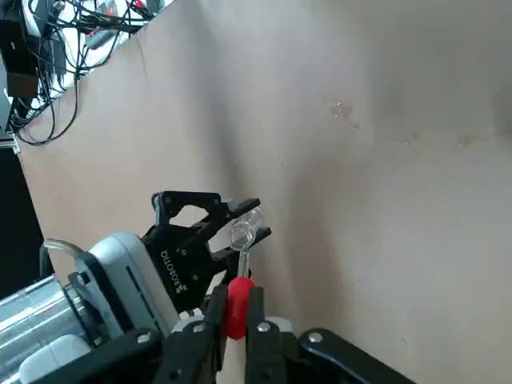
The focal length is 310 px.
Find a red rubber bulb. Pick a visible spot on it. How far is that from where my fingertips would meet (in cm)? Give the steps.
Where the fingertips would meet: pixel (240, 301), depth ≈ 15.6 cm
Red rubber bulb: pixel (238, 287), depth ≈ 15.1 cm
Ahead = object depth − fingertip depth = 15.1 − 15.6 = -0.5 cm
Right of the fingertips ≈ 0.0 cm
Down from the fingertips ≈ -0.9 cm
Straight-line distance = √(ahead² + right² + down²) = √((-0.5)² + 0.0² + (-0.9)²) = 1.0 cm
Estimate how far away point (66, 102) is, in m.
0.861
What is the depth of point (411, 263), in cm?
42.8
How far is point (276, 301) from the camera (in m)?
0.580
